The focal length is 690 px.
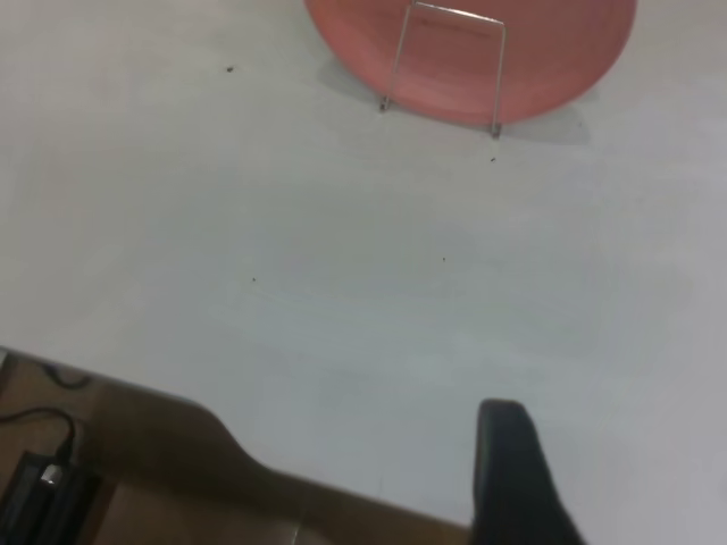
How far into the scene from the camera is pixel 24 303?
45.1 centimetres

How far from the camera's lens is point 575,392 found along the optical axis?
42.4 centimetres

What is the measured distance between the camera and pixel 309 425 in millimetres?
418

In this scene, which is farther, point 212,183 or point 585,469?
point 212,183

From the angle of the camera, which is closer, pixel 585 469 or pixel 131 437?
pixel 585 469

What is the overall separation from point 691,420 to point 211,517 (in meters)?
0.985

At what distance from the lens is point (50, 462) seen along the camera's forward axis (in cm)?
124.9

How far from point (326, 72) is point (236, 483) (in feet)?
2.990

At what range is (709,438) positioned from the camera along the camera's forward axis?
412 millimetres

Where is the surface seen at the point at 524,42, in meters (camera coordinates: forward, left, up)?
(0.469, -0.112, 0.159)

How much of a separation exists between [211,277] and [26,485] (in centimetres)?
97.6

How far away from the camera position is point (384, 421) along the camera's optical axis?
418 mm

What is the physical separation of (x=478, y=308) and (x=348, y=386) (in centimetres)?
9.9

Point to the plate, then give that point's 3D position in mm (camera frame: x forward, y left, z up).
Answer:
[545,57], at (462, -125, 147)

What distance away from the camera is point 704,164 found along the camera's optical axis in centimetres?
48.6

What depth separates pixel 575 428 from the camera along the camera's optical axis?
1.363 feet

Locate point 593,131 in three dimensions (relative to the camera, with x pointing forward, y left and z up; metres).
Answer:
(0.498, -0.169, 0.106)

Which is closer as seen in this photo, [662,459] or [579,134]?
[662,459]
